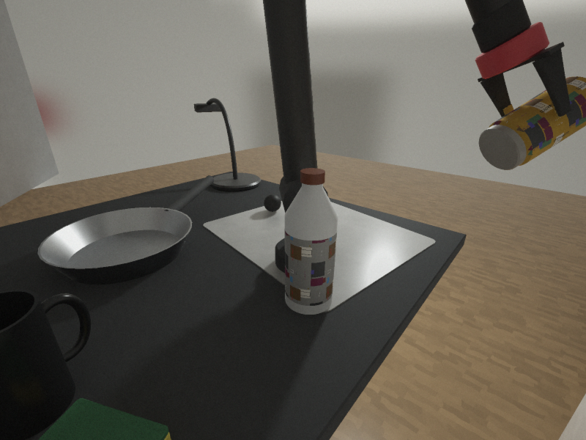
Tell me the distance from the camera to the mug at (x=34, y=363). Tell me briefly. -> Depth: 0.253 m.
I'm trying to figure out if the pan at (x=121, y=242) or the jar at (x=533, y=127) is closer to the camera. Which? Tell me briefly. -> The jar.
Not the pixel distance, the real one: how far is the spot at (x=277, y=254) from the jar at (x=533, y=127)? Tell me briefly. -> Approximately 0.420 m.
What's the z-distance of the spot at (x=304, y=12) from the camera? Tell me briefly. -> Estimated at 0.363 m.
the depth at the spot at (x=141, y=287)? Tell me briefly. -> The camera is 0.464 m from the spot at (x=141, y=287).
